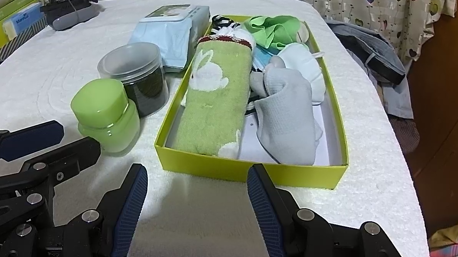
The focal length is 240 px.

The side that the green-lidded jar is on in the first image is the left.
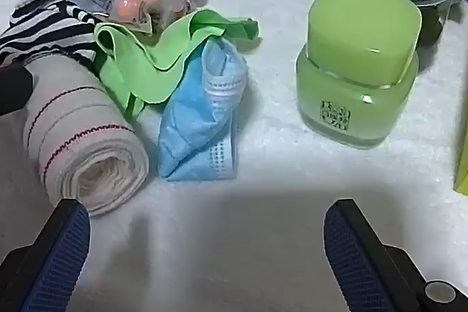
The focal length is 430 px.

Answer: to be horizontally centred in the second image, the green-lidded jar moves left.
